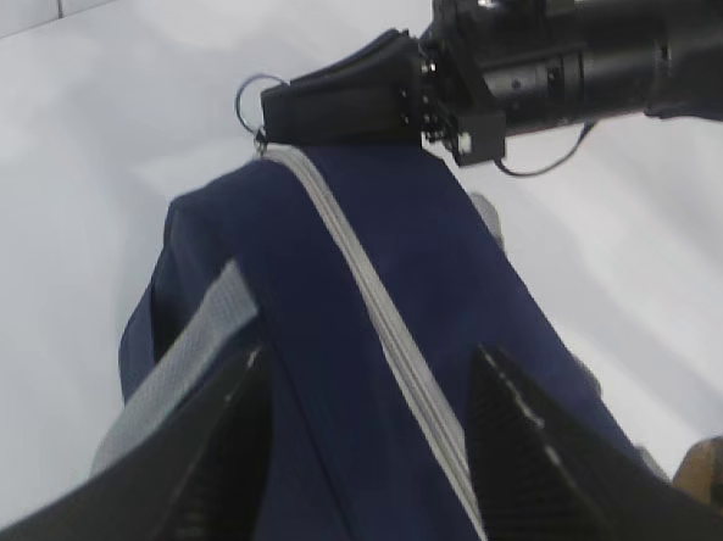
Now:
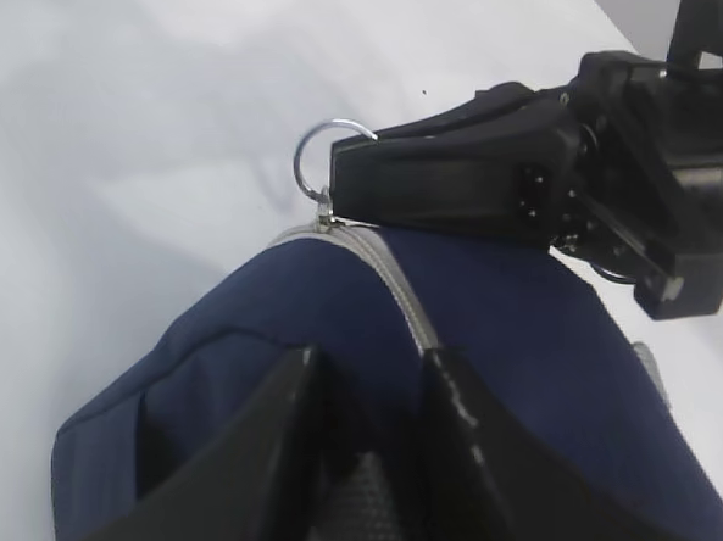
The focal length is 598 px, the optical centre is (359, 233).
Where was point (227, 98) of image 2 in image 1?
[231, 91]
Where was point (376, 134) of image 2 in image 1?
[290, 81]
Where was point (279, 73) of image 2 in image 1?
[273, 65]
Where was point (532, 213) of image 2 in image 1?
[406, 120]
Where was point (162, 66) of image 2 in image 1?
[177, 73]
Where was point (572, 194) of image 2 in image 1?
[426, 100]
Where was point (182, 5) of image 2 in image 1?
[188, 23]
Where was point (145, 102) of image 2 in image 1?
[166, 103]
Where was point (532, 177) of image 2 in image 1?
[400, 93]
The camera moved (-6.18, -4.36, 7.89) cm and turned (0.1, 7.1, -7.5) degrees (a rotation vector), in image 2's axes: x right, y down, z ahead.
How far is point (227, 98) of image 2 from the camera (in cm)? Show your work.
Same point in image 1: (231, 91)
Lens distortion: small
With the camera's turn undone = (231, 91) rotated by (-0.1, -7.1, 7.5) degrees = (172, 66)
Parallax in x = 172 - 227 = -55 px
Pixels from centre = 172 - 359 = -187 px
Depth = (focal length * move right - pixels from centre * move ahead) / parallax = (598 * (-6.18) - (-187) * 7.89) / (-55) = (-3695.64 - (-1475.43)) / (-55) = -2220.21 / (-55) = 40.4 cm
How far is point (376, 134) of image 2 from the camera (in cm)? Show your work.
Same point in image 1: (290, 81)
Lens distortion: small
With the camera's turn undone = (290, 81) rotated by (-0.1, -7.1, 7.5) degrees = (235, 66)
Parallax in x = 235 - 376 = -141 px
Pixels from centre = 235 - 359 = -124 px
Depth = (focal length * move right - pixels from centre * move ahead) / parallax = (598 * (-6.18) - (-124) * 7.89) / (-141) = (-3695.64 - (-978.36)) / (-141) = -2717.28 / (-141) = 19.3 cm
